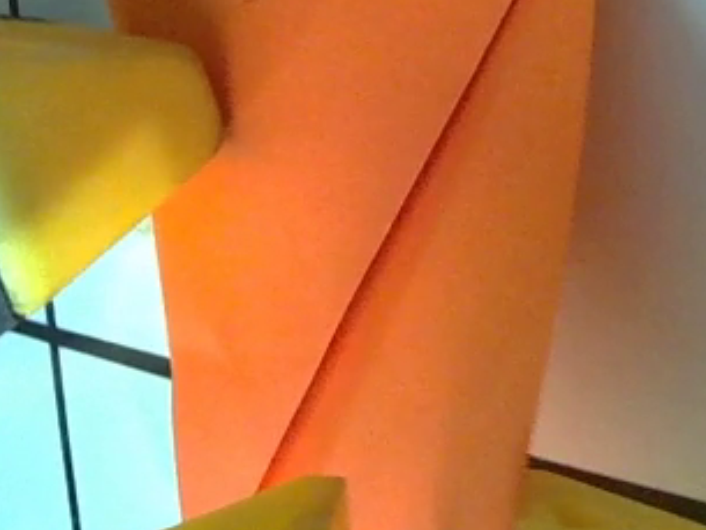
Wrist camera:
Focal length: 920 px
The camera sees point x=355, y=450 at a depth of 12.9 centimetres.
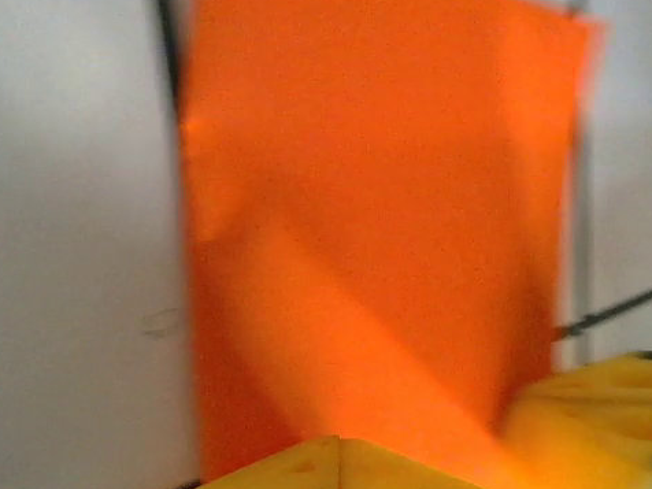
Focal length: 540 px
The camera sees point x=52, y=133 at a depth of 7.5 centimetres.
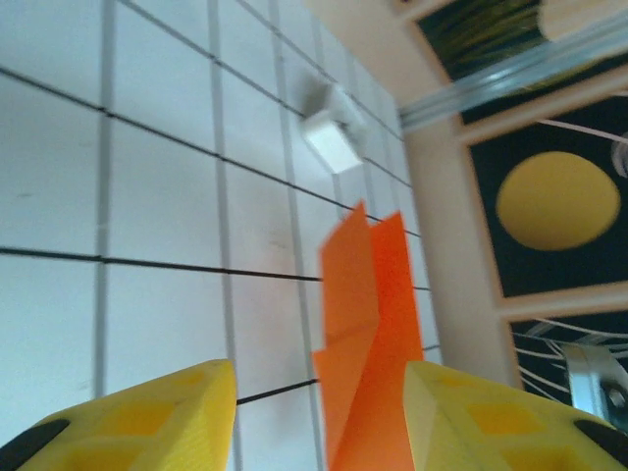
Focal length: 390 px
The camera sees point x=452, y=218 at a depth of 77.4 centimetres.
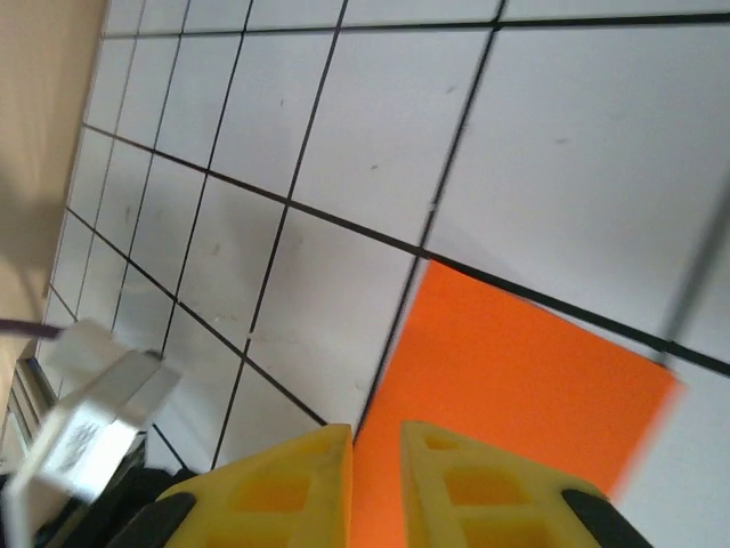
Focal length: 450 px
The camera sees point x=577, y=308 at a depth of 15.8 centimetres.
